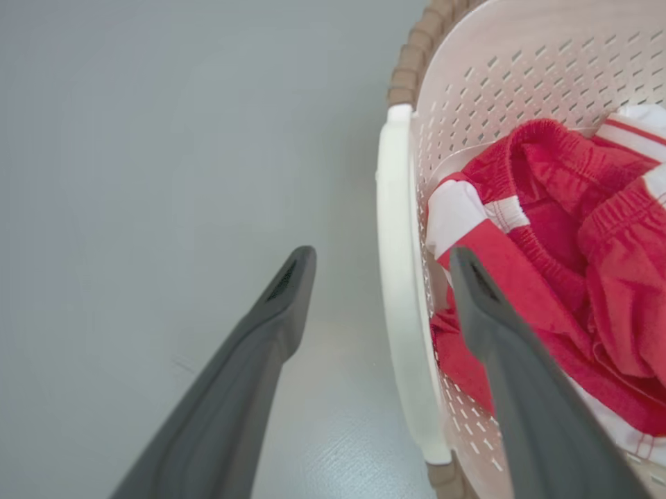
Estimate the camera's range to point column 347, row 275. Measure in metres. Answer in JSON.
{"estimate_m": 0.236}
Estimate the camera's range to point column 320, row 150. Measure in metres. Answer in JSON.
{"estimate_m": 0.240}
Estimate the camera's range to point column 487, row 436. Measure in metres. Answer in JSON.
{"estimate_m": 0.153}
